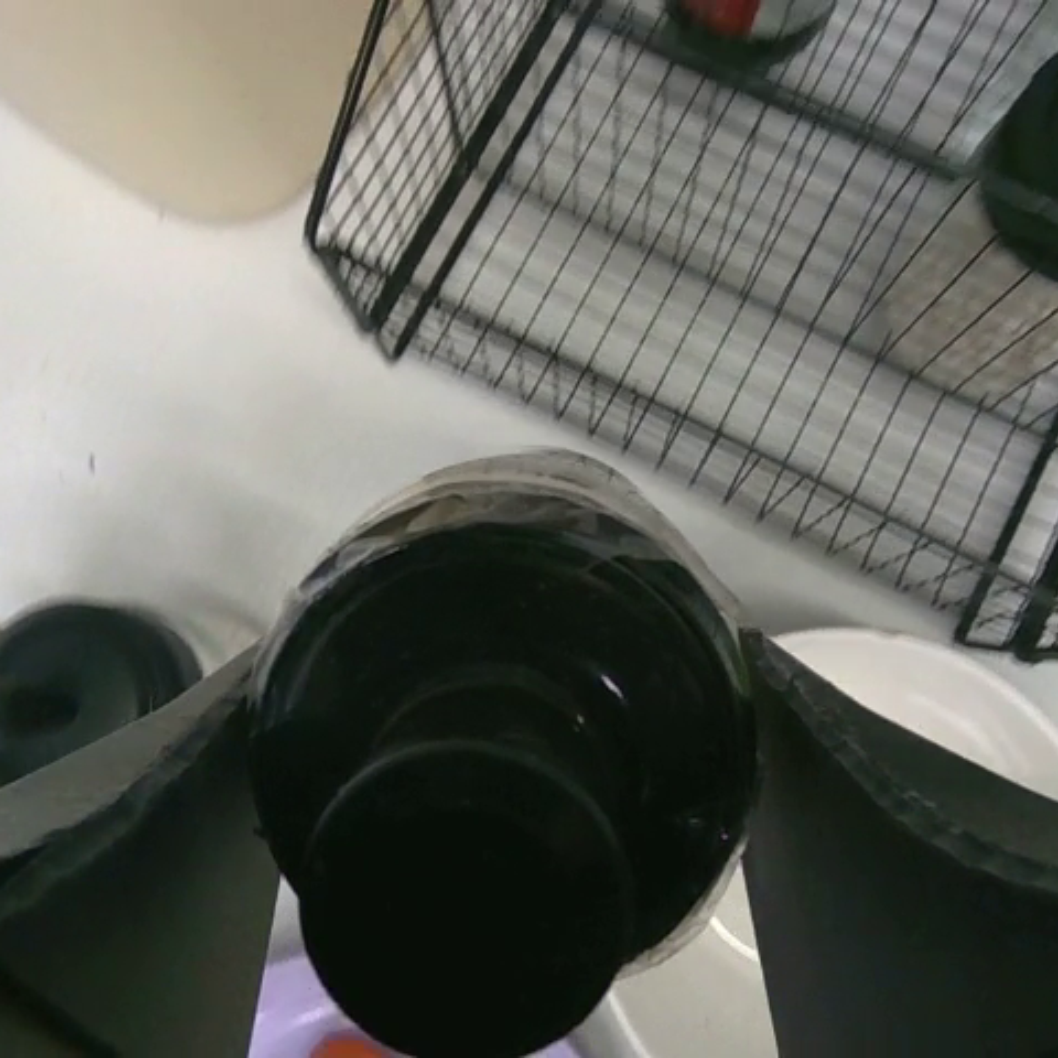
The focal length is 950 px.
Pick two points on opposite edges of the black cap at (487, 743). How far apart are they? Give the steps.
Physical size ~ 5.6 cm
Opposite edges: (334, 549), (656, 955)
Apparent size = sqrt((656 - 334)**2 + (955 - 549)**2) = 518 px
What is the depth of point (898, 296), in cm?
32.7
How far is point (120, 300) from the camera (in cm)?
39.6
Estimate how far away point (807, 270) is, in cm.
37.7
